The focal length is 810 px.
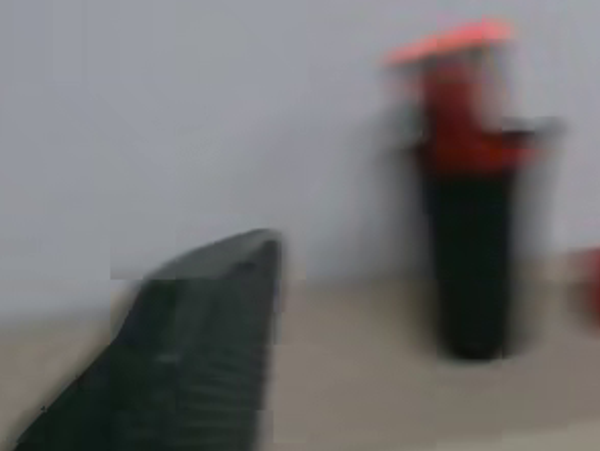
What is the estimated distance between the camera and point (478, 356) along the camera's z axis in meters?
0.465

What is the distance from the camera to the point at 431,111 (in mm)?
432

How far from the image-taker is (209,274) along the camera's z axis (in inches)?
3.37

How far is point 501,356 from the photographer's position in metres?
0.462

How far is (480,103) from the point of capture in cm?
43.1
